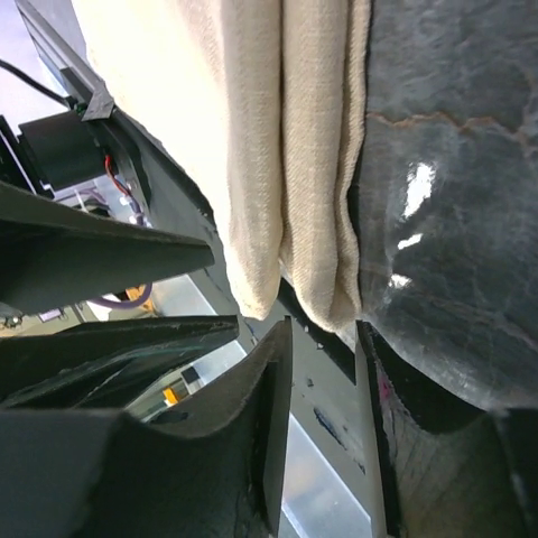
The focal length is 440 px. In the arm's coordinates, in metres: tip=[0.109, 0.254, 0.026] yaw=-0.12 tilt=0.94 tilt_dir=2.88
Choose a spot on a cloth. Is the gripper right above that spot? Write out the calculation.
Cloth: pixel (248, 86)
Where the gripper would land: (345, 318)
Gap right in the image ≈ -0.019 m
Gap up in the image ≈ 0.078 m
Image right, in the arm's axes = (cos(yaw), sin(yaw)) = (cos(-0.12), sin(-0.12)) = (0.993, -0.120)
Image up, in the arm's axes = (-sin(yaw), cos(yaw)) = (0.120, 0.993)
Move = gap right × image right + gap up × image up = -0.019 × (0.993, -0.120) + 0.078 × (0.120, 0.993) = (-0.010, 0.080) m
Goal = tip + move = (0.109, 0.254) + (-0.010, 0.080) = (0.099, 0.334) m
Length of the move = √((-0.010)² + 0.080²) = 0.081 m
Lined up (within 0.02 m)? 0.081 ≥ 0.02, so no
